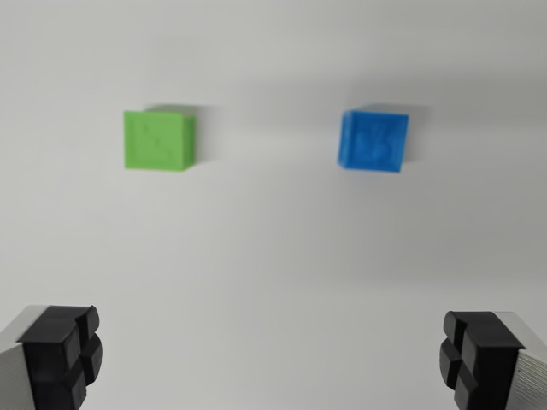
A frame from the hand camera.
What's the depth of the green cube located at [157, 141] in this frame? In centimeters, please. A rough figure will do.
~41 centimeters.
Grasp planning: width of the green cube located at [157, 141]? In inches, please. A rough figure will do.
~3 inches.
